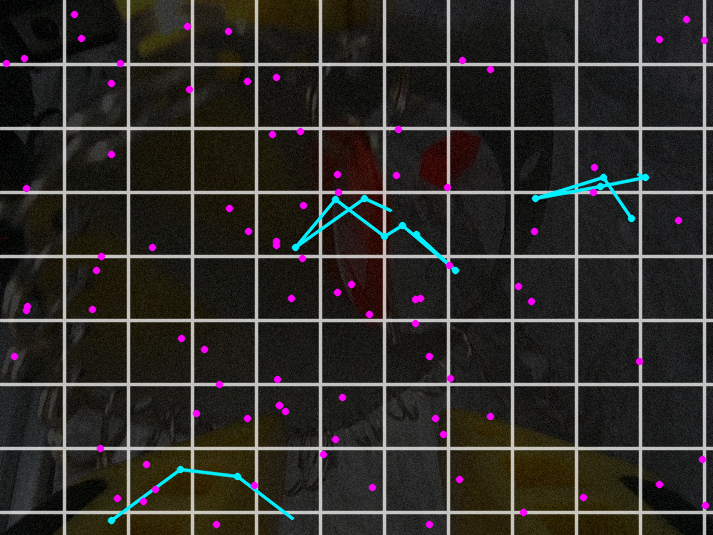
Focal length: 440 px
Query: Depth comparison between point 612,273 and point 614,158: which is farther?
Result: point 614,158
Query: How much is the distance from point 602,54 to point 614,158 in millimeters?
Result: around 310 millimetres
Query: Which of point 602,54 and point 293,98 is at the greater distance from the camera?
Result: point 602,54
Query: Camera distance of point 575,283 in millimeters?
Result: around 339 millimetres
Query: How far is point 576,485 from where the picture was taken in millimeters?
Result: around 64 millimetres
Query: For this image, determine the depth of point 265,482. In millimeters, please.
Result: around 77 millimetres
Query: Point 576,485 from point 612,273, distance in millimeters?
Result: around 333 millimetres
